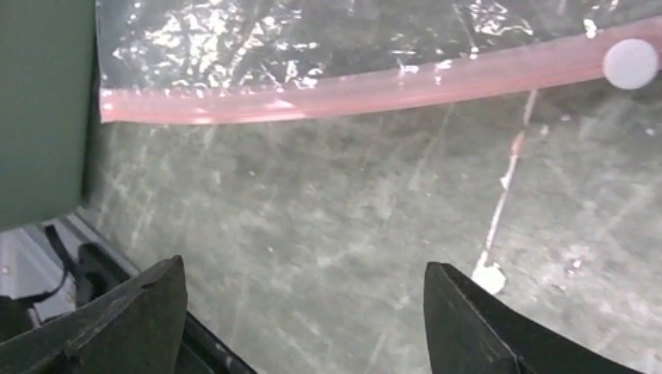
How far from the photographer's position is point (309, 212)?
12.57 inches

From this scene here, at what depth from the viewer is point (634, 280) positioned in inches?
8.21

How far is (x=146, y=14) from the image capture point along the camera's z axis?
0.406 metres

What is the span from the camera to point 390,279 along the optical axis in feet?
0.937

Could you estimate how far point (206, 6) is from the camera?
1.187ft

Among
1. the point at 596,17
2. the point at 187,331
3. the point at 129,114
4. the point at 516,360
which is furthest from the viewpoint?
the point at 187,331

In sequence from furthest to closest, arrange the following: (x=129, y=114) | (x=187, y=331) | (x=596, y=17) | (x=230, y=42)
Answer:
1. (x=187, y=331)
2. (x=230, y=42)
3. (x=129, y=114)
4. (x=596, y=17)

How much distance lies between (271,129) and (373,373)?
0.139 m

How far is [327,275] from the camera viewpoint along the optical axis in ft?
1.031

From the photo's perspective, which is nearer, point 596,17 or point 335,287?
point 596,17

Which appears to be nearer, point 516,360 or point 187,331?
point 516,360

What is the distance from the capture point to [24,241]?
609 mm

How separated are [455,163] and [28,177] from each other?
13.49 inches

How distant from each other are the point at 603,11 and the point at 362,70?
0.110 metres

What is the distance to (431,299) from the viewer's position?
14.1 cm

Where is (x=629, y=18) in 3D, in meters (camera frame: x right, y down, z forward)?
(0.098, -0.056, 0.201)

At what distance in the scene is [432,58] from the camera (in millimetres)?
256

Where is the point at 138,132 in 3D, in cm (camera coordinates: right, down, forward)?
(-13.8, -3.9, 43.4)

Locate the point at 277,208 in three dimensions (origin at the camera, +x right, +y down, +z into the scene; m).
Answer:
(-0.030, 0.012, 0.336)

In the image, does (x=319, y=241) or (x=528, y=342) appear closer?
(x=528, y=342)

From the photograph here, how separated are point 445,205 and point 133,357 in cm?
17.4

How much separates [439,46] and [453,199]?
0.064 meters

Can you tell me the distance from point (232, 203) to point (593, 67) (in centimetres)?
22.6
